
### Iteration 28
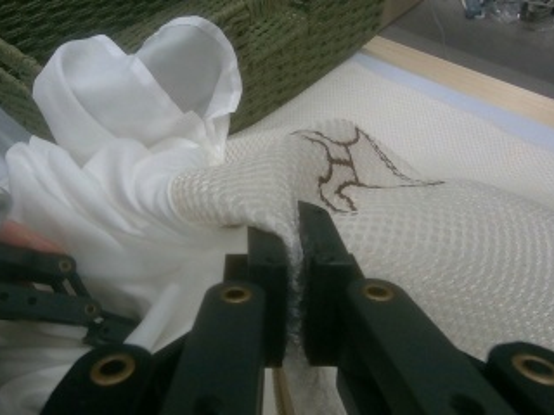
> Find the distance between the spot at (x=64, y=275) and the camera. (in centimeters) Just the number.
15.8
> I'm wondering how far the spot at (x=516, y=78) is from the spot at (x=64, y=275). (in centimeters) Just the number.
186.7
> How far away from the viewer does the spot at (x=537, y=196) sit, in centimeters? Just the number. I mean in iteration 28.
32.0

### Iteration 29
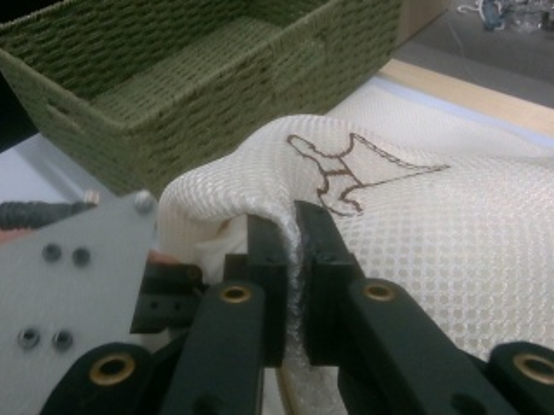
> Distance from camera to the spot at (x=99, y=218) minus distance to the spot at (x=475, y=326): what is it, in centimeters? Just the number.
-2.4
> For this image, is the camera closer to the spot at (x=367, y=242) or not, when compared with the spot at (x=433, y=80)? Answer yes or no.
Yes
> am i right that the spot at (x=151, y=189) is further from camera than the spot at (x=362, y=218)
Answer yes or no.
Yes

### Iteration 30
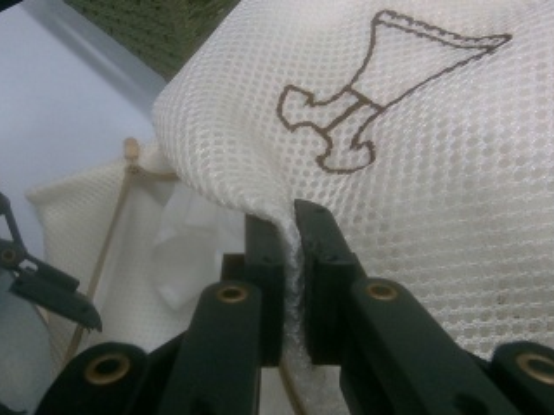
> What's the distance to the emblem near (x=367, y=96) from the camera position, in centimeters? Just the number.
14.6
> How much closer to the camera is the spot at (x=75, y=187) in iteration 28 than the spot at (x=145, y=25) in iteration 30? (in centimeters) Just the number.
11.1
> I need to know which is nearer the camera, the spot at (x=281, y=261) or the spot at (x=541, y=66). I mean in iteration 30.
spot at (x=281, y=261)
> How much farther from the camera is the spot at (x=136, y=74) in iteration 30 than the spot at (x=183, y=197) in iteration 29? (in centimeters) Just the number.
19.6
